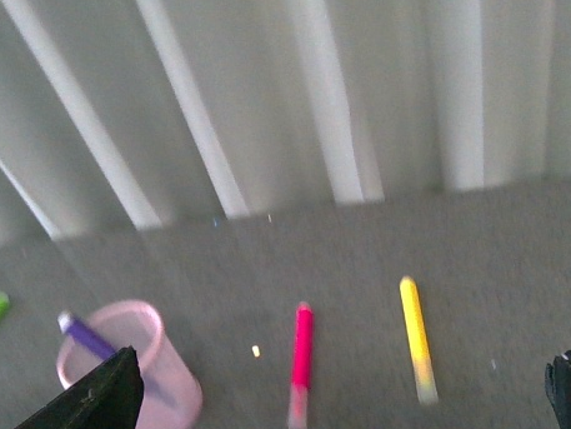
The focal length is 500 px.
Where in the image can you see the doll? This image doesn't seem to have a doll in it.
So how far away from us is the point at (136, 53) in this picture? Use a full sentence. Along the camera's viewing axis, the point at (136, 53) is 61.4 cm out.
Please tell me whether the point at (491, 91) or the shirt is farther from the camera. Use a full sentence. This photo doesn't show any shirt.
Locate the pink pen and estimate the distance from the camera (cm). (302, 358), 44.5 cm
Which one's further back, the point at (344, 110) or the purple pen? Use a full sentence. As for the point at (344, 110) and the purple pen, the farther away is the point at (344, 110).
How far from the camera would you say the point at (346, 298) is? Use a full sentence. The depth of the point at (346, 298) is 50.8 cm.
